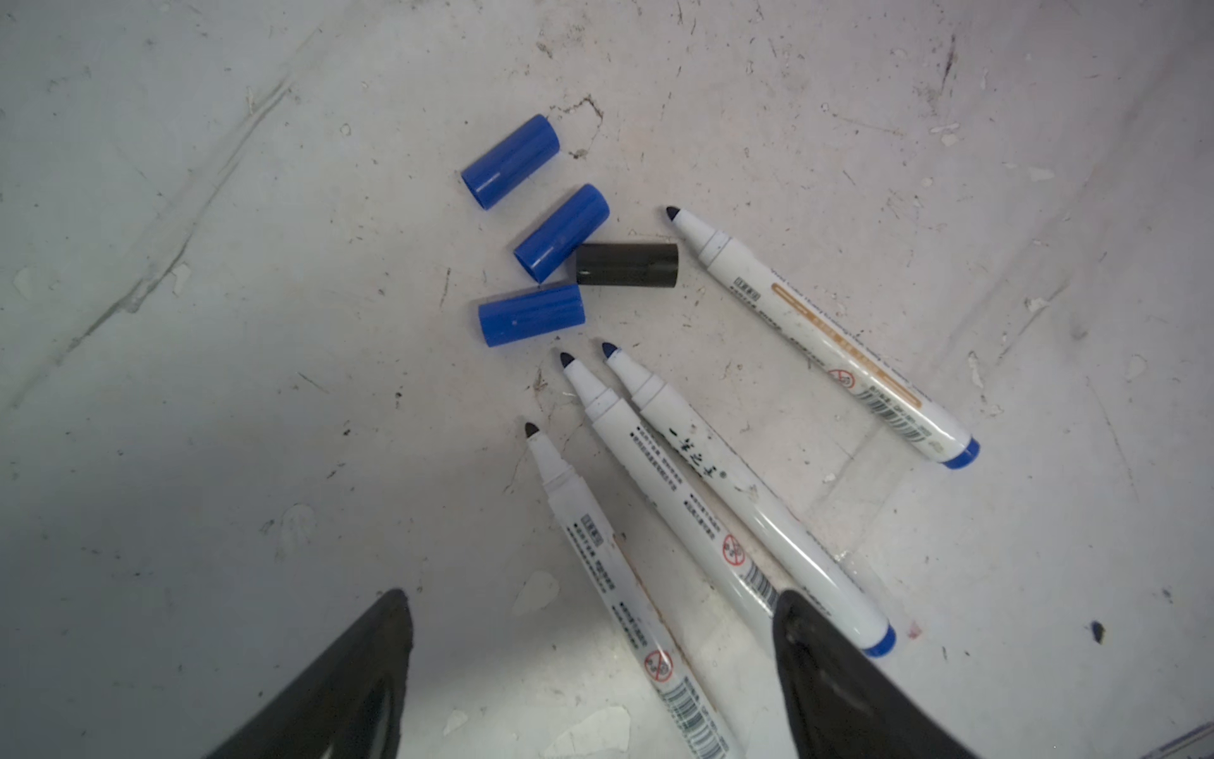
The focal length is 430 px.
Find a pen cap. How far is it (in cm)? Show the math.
Position in the image: (563, 234)
Edges: (525, 269), (601, 194)
Apparent size = sqrt((601 - 525)^2 + (269 - 194)^2) = 107 px
Physical size: about 3.5 cm
Distance from the camera = focal length * physical size / apparent size = 430 * 3.5 / 107 = 14.1 cm
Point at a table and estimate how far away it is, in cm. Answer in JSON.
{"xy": [198, 330], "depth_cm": 15.1}
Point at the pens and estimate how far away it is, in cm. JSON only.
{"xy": [664, 481], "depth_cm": 13.5}
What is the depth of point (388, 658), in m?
0.085
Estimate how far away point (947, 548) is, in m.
0.146
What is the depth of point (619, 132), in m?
0.159
